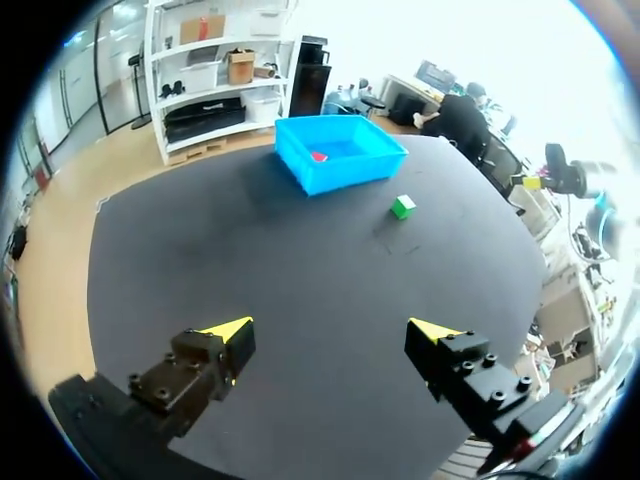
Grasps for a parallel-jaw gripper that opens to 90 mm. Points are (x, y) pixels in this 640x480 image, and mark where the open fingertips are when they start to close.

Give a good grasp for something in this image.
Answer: [[394, 196], [412, 225]]

